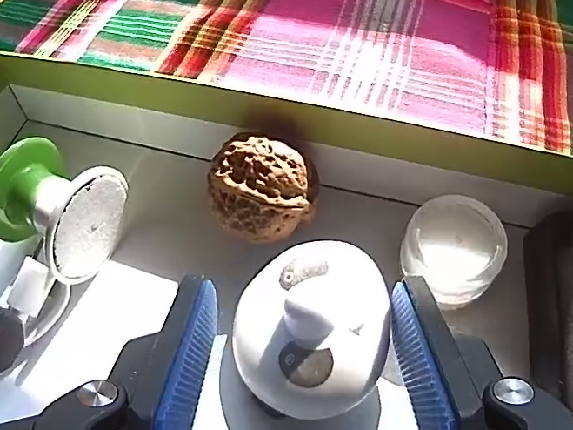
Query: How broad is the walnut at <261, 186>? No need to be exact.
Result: Approximately 3 centimeters.
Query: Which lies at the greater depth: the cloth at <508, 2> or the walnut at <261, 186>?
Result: The cloth is the farther one.
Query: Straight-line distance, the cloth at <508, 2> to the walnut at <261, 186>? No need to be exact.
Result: 16 centimeters
